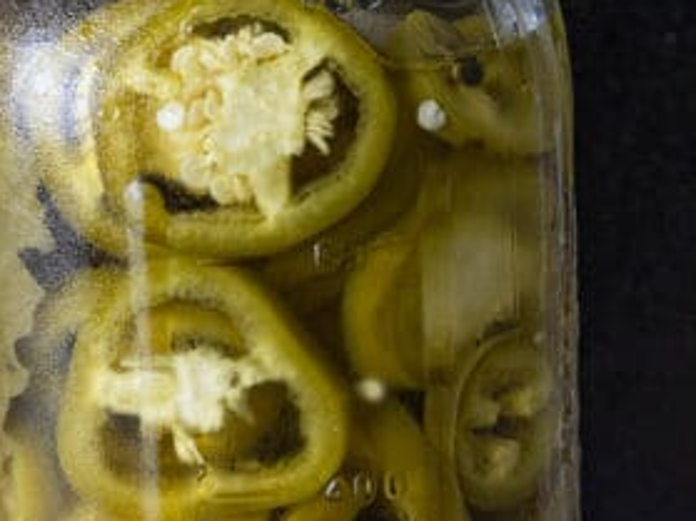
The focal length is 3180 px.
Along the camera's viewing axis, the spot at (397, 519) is 16.9 in out.
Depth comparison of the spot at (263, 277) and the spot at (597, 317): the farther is the spot at (597, 317).
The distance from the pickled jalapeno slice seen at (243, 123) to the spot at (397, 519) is 2.3 in.
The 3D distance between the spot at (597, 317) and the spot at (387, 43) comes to 5.2 in.
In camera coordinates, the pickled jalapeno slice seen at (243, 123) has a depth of 16.2 in.
